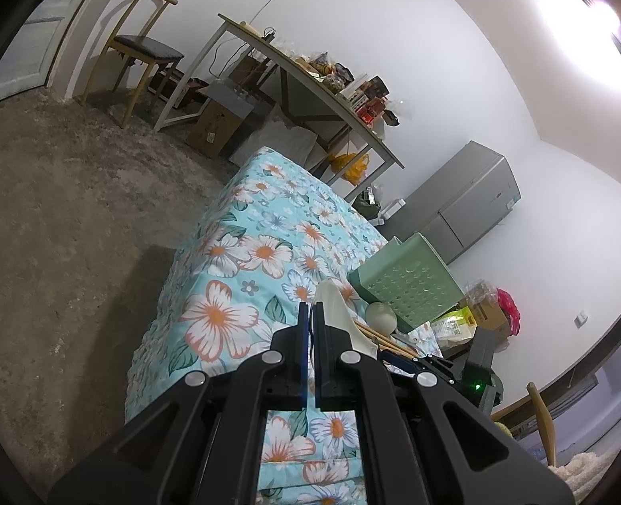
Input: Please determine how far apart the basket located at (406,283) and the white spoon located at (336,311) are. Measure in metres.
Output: Approximately 0.250 m.
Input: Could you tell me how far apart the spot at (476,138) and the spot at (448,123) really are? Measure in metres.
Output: Approximately 0.402 m.
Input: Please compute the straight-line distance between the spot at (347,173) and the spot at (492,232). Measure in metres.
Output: Approximately 1.694 m.
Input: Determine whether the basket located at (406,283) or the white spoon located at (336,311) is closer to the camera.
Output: The white spoon.
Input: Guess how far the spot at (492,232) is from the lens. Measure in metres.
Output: Approximately 2.093 m.
